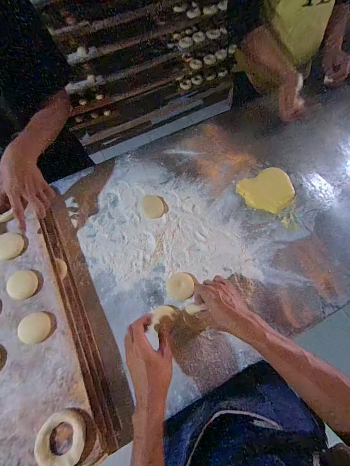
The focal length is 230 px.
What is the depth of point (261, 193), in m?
0.623
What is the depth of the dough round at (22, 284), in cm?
47.2
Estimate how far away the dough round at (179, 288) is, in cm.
52.6
